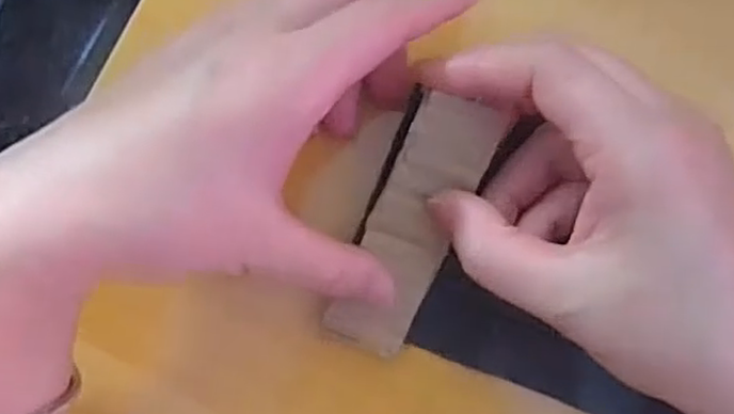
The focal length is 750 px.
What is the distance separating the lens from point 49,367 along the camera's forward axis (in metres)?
0.198

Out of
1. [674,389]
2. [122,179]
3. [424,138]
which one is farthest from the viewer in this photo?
[424,138]

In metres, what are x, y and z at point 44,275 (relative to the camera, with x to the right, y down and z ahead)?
(-0.079, 0.017, 0.184)

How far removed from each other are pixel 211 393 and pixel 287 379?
0.026m

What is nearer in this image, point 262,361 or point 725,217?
point 725,217

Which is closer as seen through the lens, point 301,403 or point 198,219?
point 198,219

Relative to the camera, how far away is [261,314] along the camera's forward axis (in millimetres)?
250

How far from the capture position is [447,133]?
9.20 inches

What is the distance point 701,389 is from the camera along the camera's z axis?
0.657ft

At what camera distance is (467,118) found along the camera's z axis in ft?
0.763

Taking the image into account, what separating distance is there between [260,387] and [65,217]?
0.328ft

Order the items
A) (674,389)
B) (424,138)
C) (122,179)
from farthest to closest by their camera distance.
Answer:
(424,138) > (674,389) > (122,179)

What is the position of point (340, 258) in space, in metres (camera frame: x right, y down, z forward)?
(-0.008, 0.015, 0.225)

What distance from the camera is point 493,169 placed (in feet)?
0.803

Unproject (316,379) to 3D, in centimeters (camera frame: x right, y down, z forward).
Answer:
(-1.7, 5.8, 25.3)

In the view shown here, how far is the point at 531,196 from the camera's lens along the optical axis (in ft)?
0.794

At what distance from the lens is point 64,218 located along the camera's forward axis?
181mm

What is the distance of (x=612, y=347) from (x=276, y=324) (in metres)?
0.107

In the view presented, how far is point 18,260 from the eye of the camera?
17.9 cm

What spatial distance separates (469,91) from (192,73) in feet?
0.260

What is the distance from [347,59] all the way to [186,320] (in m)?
0.103

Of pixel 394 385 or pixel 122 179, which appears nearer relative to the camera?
pixel 122 179

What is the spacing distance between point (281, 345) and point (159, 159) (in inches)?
3.55
